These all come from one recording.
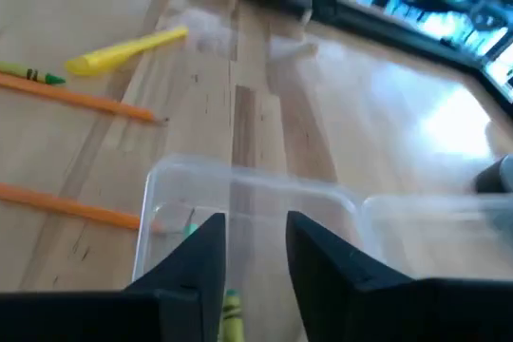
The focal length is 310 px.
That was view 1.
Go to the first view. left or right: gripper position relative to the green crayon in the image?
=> right
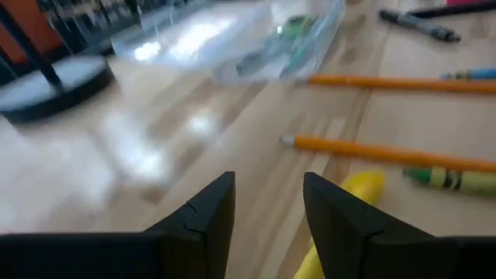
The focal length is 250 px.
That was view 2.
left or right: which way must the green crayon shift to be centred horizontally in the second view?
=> left
